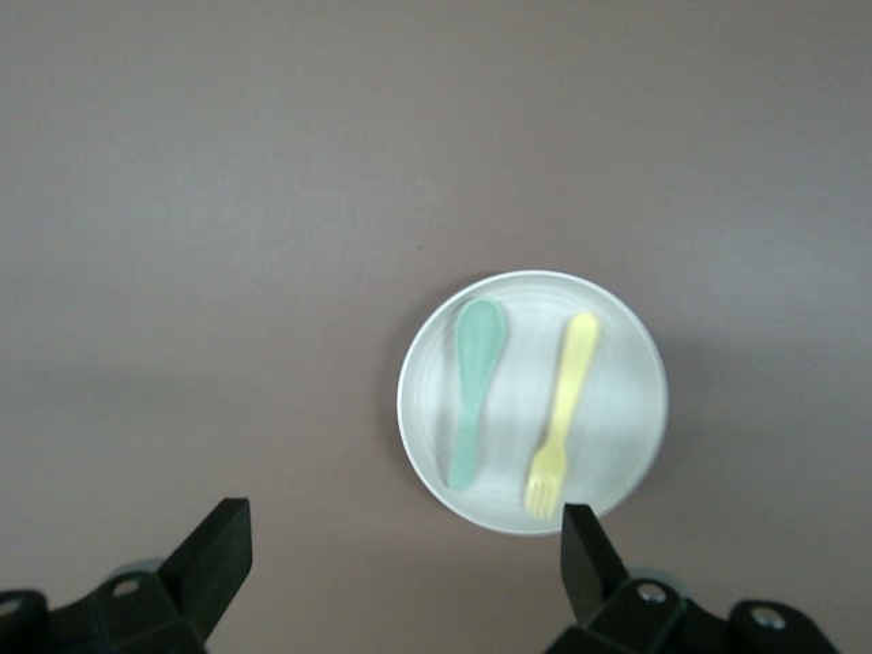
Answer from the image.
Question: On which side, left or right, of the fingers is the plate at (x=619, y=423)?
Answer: right

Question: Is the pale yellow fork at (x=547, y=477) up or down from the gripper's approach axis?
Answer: down

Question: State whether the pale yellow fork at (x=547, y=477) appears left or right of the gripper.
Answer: right

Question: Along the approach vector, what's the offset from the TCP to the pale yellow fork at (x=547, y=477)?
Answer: about 24 centimeters

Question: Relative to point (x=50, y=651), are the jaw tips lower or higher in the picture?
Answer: higher

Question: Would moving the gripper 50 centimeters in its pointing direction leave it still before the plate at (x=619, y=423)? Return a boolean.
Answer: false

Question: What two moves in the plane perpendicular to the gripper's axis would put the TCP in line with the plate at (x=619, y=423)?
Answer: 15 centimeters to the right and 3 centimeters down

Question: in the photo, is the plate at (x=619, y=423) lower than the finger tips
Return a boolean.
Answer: false

